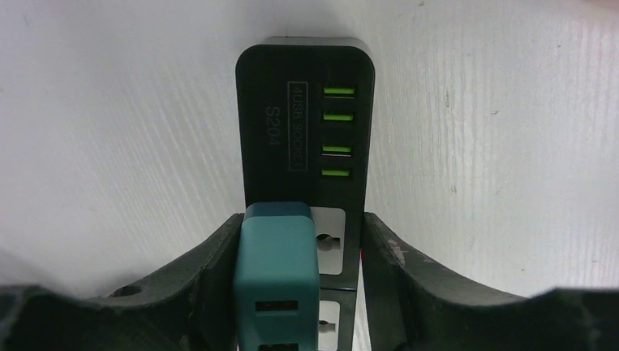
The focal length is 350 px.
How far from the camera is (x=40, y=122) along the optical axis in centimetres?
16.5

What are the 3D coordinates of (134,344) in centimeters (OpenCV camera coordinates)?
(-2.6, 2.5, 5.2)

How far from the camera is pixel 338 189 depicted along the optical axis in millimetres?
135

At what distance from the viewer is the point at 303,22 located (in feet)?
0.457

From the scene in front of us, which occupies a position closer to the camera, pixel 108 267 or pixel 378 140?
pixel 378 140

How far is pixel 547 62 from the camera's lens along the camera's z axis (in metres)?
0.139

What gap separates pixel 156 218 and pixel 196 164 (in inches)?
1.63

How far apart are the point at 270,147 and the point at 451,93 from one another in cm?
8.0

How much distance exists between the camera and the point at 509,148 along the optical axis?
6.09 inches

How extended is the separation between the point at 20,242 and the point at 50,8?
0.133m

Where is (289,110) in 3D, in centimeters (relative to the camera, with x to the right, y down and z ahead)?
(-0.7, -2.3, 12.4)

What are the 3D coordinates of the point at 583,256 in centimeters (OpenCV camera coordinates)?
(13.8, 4.1, 17.5)

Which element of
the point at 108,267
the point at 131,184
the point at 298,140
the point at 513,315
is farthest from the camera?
the point at 108,267

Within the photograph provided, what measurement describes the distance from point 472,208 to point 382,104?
0.068m

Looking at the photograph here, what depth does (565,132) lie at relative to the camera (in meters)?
0.150

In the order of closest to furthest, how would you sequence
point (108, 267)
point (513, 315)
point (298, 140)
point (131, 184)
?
point (513, 315) < point (298, 140) < point (131, 184) < point (108, 267)

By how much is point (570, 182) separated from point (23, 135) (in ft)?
0.855

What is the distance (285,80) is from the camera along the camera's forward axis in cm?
12.0

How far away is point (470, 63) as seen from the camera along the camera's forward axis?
14.1 cm

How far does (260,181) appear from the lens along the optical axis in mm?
135

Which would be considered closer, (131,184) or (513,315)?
(513,315)

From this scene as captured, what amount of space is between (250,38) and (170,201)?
9.1cm

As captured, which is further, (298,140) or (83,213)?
(83,213)
